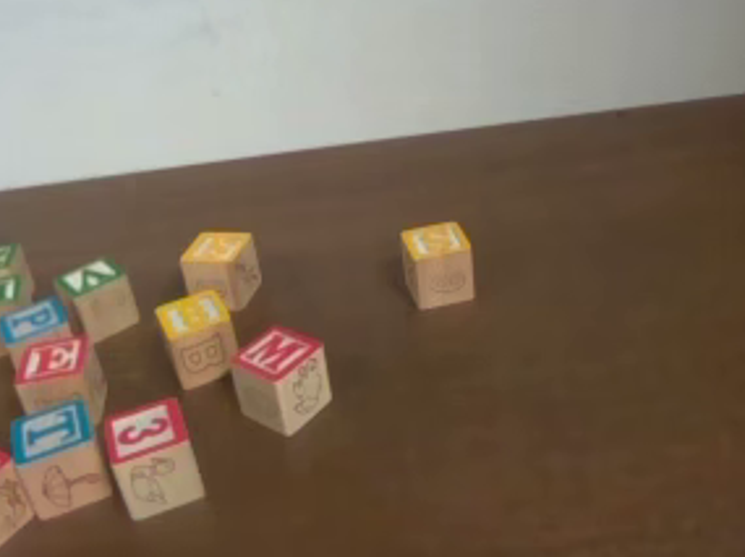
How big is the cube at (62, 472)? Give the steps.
Physical size: about 4.1 cm
Opposite edges: (42, 411), (74, 507)
Size in pixels = sqrt((74 - 42)^2 + (507 - 411)^2) = 101 px
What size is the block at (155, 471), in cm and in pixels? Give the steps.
Physical size: about 4.1 cm
Opposite edges: (136, 408), (167, 508)
Size in pixels = sqrt((167 - 136)^2 + (508 - 408)^2) = 105 px
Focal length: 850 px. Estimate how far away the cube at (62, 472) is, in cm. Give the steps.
Depth = focal length * physical size / size in pixels = 850 * 4.1 / 101 = 34.5 cm
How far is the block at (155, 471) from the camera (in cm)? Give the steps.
Depth = focal length * physical size / size in pixels = 850 * 4.1 / 105 = 33.2 cm
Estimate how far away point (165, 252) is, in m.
0.524
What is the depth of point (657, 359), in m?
0.379
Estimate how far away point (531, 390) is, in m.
0.371
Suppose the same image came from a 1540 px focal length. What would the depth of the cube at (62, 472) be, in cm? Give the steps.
Depth = focal length * physical size / size in pixels = 1540 * 4.1 / 101 = 62.5 cm
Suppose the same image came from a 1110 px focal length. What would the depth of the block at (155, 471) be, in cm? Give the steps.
Depth = focal length * physical size / size in pixels = 1110 * 4.1 / 105 = 43.3 cm
